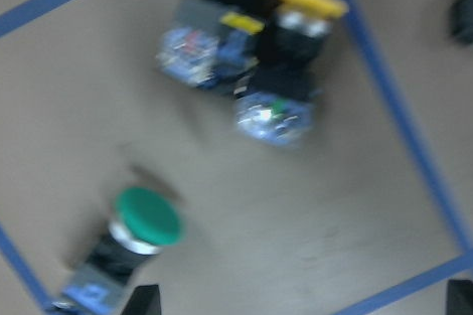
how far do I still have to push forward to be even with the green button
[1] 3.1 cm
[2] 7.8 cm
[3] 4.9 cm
2
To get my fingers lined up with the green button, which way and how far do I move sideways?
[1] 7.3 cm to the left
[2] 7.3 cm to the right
1
